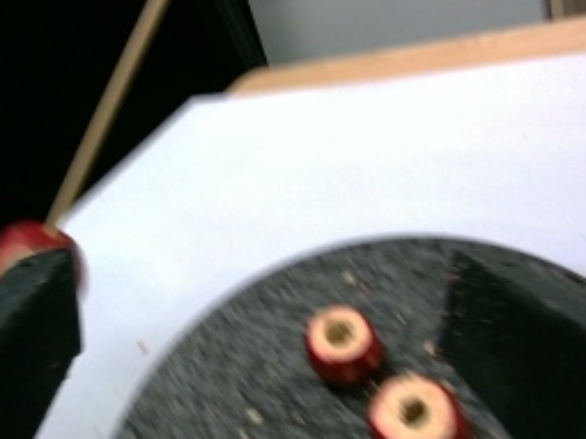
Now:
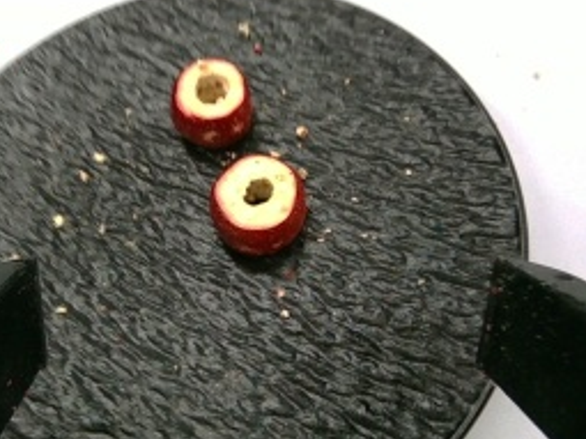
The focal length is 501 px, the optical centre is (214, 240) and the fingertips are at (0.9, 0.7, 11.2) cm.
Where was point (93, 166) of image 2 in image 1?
[252, 429]
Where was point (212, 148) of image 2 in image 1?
[355, 385]
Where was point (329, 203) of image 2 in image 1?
[487, 409]
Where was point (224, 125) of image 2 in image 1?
[360, 361]
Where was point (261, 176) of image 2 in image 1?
[408, 394]
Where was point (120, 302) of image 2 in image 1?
out of view
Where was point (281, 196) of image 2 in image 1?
[436, 410]
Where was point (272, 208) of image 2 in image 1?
[432, 424]
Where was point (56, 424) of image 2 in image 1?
out of view
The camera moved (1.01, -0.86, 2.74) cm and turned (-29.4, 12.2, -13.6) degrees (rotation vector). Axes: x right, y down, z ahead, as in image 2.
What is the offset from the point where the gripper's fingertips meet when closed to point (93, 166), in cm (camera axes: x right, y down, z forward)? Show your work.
Same point in image 1: (252, 429)
Lens distortion: small
With the camera's turn undone = (252, 429) rotated by (29.4, -12.2, 13.6) degrees = (131, 156)
Shift in x = 131 − 93 = 38 px
Pixels from centre = 131 − 214 = -83 px
Depth = (focal length × move right − pixels from centre × move ahead) / shift = (501 × 1.01 − (-83) × 2.74) / 38 = (506.01 − (-227.42)) / 38 = 733.43 / 38 = 19.3 cm
Right of the camera = (x − centre x) × depth / focal length = (93 − 214) × 19.3 / 501 = -4.7 cm
Down from the camera = (y − centre y) × depth / focal length = (166 − 240) × 19.3 / 501 = -2.9 cm
From the fingertips = (right, down, depth) − fingertips = (-4.7, -2.9, 19.3) − (0.9, 0.7, 11.2) = (-5.6, -3.6, 8.1) cm
Would the fingertips close on that exact spot? no
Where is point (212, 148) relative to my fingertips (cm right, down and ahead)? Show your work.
Same point in image 1: (355, 385)
Lens distortion: small
With the camera's turn undone = (355, 385) rotated by (29.4, -12.2, 13.6) degrees = (236, 138)
Shift in x = 236 − 212 = 24 px
Pixels from centre = 236 − 214 = 22 px
Depth = (focal length × move right − pixels from centre × move ahead) / shift = (501 × 1.01 − 22 × 2.74) / 24 = (506.01 − 60.28) / 24 = 445.73 / 24 = 18.6 cm
Right of the camera = (x − centre x) × depth / focal length = (212 − 214) × 18.6 / 501 = -0.1 cm
Down from the camera = (y − centre y) × depth / focal length = (148 − 240) × 18.6 / 501 = -3.4 cm
From the fingertips = (right, down, depth) − fingertips = (-0.1, -3.4, 18.6) − (0.9, 0.7, 11.2) = (-1.0, -4.1, 7.4) cm
Would the fingertips close on that exact spot? no
